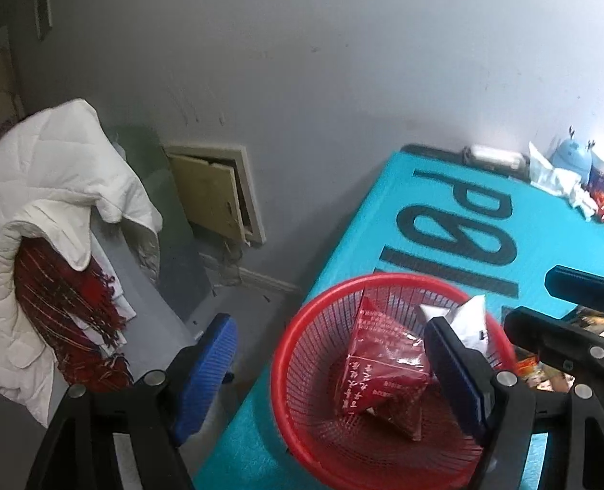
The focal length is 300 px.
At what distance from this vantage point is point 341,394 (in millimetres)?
172

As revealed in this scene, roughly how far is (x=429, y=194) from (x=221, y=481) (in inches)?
17.05

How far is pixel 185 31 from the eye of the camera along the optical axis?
0.61 metres

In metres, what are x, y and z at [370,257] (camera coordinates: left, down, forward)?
(-0.077, 0.014, 0.326)

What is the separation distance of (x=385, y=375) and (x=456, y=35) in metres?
0.56

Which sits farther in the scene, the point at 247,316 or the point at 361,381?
the point at 247,316

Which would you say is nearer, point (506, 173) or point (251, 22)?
point (506, 173)

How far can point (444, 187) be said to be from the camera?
16.45 inches

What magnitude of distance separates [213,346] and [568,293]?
0.576 feet

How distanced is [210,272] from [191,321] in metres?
0.24

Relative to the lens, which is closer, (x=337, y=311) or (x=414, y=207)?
(x=337, y=311)

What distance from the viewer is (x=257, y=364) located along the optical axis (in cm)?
102.9

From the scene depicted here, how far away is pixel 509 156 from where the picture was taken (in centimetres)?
44.8

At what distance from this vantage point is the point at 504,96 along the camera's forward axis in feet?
1.34

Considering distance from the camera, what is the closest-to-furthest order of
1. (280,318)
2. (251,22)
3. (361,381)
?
(361,381)
(251,22)
(280,318)

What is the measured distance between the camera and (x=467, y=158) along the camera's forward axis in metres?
0.48

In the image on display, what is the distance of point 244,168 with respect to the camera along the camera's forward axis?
0.84 m

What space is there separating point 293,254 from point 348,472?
0.87 meters

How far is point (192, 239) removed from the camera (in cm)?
109.1

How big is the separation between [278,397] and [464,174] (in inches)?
18.05

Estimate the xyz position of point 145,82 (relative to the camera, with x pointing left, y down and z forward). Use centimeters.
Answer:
(55.1, -54.9, 79.6)

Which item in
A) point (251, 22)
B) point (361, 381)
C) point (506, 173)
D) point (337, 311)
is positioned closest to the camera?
point (361, 381)

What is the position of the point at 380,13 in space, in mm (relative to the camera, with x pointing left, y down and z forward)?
(-138, -444, 420)
